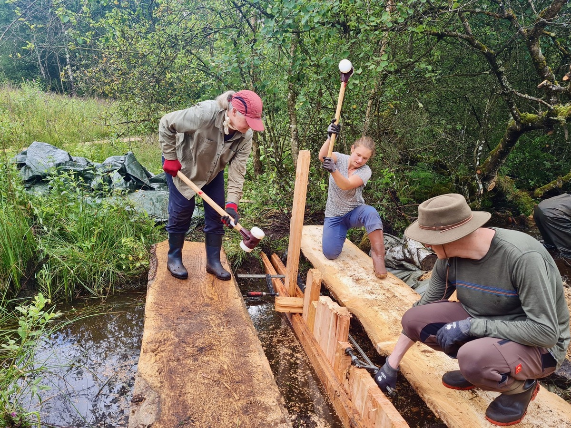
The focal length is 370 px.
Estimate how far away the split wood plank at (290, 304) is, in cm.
333.6
